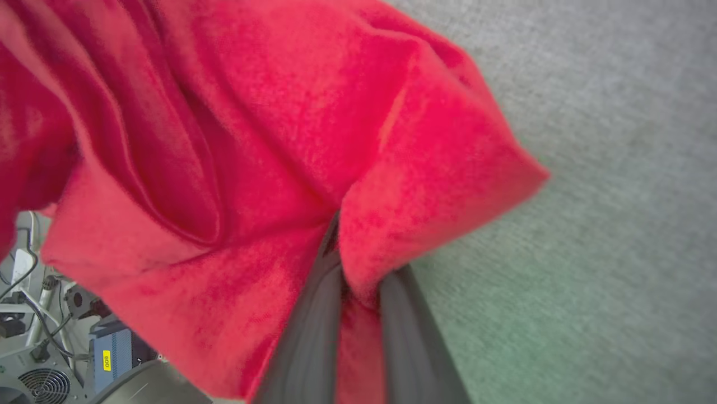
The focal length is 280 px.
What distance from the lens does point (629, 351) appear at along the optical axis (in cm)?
7.5

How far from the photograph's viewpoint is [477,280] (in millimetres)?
86

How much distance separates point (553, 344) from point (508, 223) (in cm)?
4.0

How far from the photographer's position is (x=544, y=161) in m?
0.08

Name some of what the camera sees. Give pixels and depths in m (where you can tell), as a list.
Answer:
- red garment (279, 111)
- small yellow label (106, 359): 0.381 m

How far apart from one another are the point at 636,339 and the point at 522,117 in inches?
2.88

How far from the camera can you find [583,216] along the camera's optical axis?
77mm

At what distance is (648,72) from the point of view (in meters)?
0.07

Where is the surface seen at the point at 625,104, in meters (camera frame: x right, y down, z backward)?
(0.076, -0.026, -0.073)

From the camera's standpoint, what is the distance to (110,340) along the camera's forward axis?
382 millimetres

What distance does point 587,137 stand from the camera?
76 mm

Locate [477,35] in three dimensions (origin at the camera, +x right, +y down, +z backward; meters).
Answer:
(0.038, -0.050, -0.083)

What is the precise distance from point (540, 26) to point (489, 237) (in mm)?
65

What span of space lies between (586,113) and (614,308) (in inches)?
2.26

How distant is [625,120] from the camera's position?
0.240 feet
